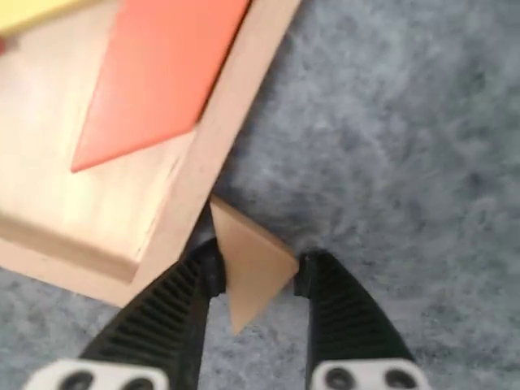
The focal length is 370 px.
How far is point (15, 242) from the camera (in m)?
0.111
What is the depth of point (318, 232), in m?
0.121
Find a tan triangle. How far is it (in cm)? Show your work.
Position in the image: (253, 260)
Edges: (225, 264), (290, 252)
Size in pixels = sqrt((290 - 225)^2 + (264 - 252)^2) = 66 px
Physical size: about 2.1 cm
Distance = focal length * physical size / size in pixels = 370 * 2.1 / 66 = 11.8 cm
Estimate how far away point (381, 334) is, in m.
0.087
